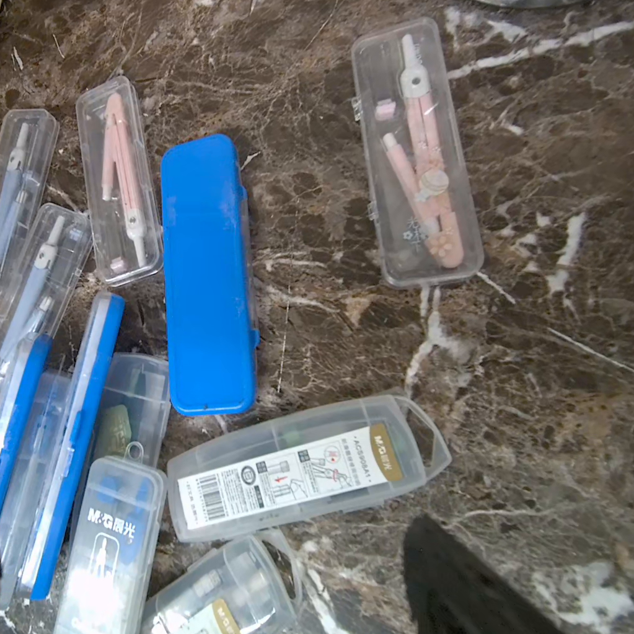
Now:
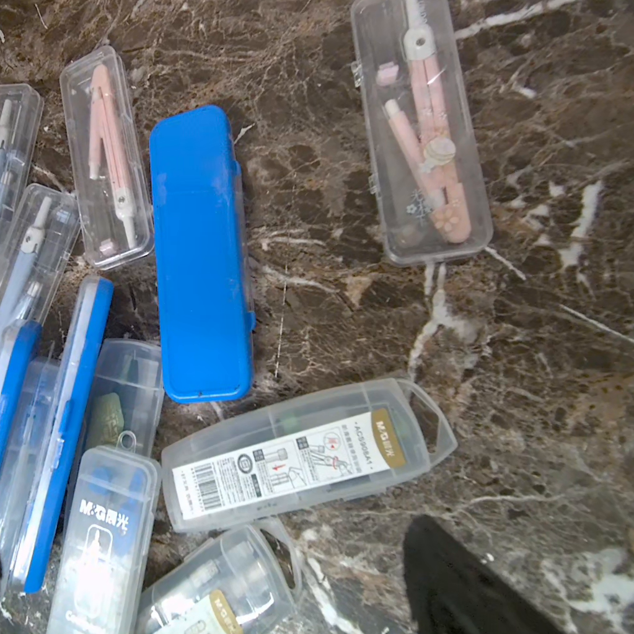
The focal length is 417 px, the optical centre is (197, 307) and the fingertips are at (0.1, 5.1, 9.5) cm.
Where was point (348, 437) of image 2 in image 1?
[348, 450]
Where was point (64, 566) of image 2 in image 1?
[70, 574]
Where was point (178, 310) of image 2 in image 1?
[185, 326]
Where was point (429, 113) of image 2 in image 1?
[424, 146]
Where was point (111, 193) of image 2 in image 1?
[122, 214]
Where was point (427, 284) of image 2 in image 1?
[423, 306]
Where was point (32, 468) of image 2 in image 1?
[42, 476]
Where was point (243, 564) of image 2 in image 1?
[245, 574]
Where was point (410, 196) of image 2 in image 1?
[406, 223]
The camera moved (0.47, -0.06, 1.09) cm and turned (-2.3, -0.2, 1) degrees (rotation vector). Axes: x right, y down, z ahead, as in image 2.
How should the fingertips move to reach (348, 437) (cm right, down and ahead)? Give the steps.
Same point in image 1: (348, 450)
Lens distortion: small
Without the rotation = (348, 450) rotated by (2.3, 0.2, -1) degrees = (350, 429)
Disparity in y = 429 − 437 = -8 px, too small to triangulate
Estimated depth ≈ 19.1 cm
Right of the camera ≈ 6.9 cm
Down from the camera ≈ 5.5 cm
Offset = (right, down, depth) − fingertips = (6.9, 5.5, 19.1) − (0.1, 5.1, 9.5) = (6.8, 0.4, 9.6) cm
Would the fingertips close on that exact spot? no
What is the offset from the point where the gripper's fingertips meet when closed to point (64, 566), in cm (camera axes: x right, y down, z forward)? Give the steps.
Same point in image 1: (70, 574)
Lens distortion: small
Without the rotation = (70, 574) rotated by (2.3, 0.2, -1) degrees = (79, 553)
Disparity in x = 79 − 64 = 15 px
Pixels from centre = 79 − 197 = -118 px
Depth = (focal length × move right − pixels from centre × move ahead) / disparity = (417 × 0.47 − (-118) × 1.09) / 15 = (195.99 − (-128.62)) / 15 = 324.61 / 15 = 21.6 cm
Right of the camera ≈ -7.0 cm
Down from the camera ≈ 12.5 cm
Offset = (right, down, depth) − fingertips = (-7.0, 12.5, 21.6) − (0.1, 5.1, 9.5) = (-7.1, 7.4, 12.1) cm
Would the fingertips close on that exact spot? no
